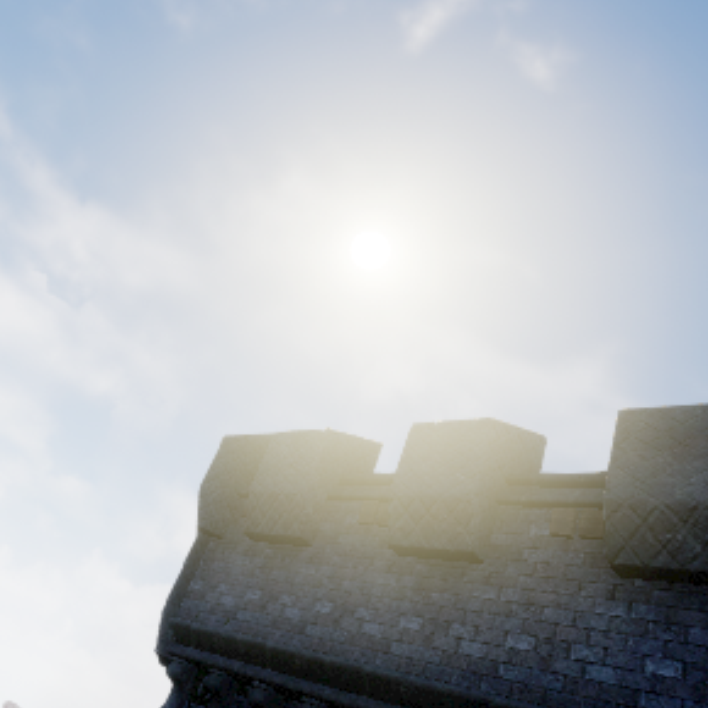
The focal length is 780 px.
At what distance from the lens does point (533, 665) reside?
31.5 ft

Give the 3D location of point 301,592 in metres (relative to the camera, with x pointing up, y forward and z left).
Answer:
(-3.39, 12.25, 0.94)

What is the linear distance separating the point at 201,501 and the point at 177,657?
252cm

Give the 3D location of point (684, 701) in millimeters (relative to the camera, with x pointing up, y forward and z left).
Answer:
(-3067, 8592, -2846)

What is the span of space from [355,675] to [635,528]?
3.96 metres

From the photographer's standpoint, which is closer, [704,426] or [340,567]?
[704,426]

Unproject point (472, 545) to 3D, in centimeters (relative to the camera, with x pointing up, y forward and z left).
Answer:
(-224, 1061, -128)

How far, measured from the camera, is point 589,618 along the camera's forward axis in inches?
376

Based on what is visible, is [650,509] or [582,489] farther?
[582,489]

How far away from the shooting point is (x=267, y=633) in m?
12.1

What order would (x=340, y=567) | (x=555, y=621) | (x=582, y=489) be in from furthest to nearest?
(x=340, y=567), (x=582, y=489), (x=555, y=621)

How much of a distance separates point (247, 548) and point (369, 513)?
2528mm

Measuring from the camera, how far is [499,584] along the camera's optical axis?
10.4 m

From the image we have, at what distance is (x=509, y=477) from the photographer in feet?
37.2

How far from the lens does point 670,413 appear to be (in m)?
9.83

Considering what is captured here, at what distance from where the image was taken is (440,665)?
1024 cm

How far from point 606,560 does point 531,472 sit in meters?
2.10

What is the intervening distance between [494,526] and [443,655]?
1.69 meters

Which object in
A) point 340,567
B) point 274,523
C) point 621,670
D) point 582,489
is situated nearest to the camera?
point 621,670

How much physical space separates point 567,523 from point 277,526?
4.58m

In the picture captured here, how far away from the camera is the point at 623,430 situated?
10042mm

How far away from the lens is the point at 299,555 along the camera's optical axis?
1274 cm
